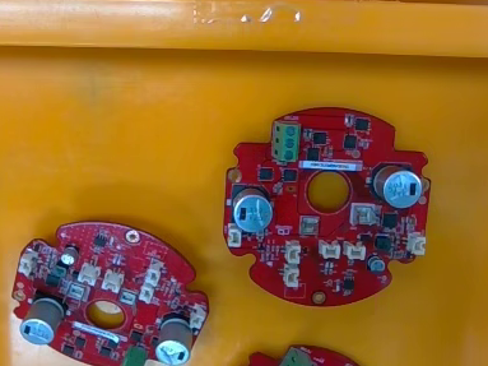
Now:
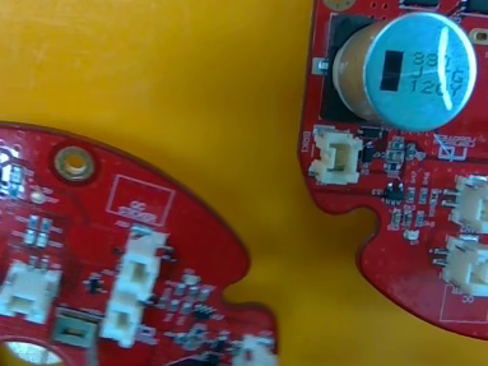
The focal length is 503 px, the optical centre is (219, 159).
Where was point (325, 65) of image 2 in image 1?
[231, 202]
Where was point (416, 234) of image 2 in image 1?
[271, 263]
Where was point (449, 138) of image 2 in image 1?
[281, 226]
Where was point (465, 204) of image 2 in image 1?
[287, 252]
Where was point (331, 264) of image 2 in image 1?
[246, 274]
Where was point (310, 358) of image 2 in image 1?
[241, 315]
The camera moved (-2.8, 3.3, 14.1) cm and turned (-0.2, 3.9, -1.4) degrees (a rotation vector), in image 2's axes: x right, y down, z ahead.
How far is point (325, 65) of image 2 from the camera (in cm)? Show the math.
Same point in image 1: (231, 202)
Lens distortion: small
Corrected for the turn = (231, 202) rotated by (0.2, -3.9, 1.4) degrees = (196, 200)
Shift in y = 200 − 65 = 135 px
Pixels from centre = 200 − 159 = 41 px
Depth = (focal length × move down − pixels from centre × move ahead) ÷ shift = (503 × 3.3 − 41 × 14.1) ÷ 135 = (1659.9 − 578.1) ÷ 135 = 1081.8 ÷ 135 = 8.0 cm
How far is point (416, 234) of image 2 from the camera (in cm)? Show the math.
Same point in image 1: (271, 263)
Lens distortion: small
Corrected for the turn = (271, 263) rotated by (0.2, -3.9, 1.4) degrees = (234, 262)
Shift in x = 234 − 416 = -182 px
Pixels from centre = 234 − 219 = 15 px
Depth = (focal length × move right − pixels from centre × move ahead) ÷ shift = (503 × (-2.8) − 15 × 14.1) ÷ (-182) = (-1408.4 − 211.5) ÷ (-182) = -1619.9 ÷ (-182) = 8.9 cm
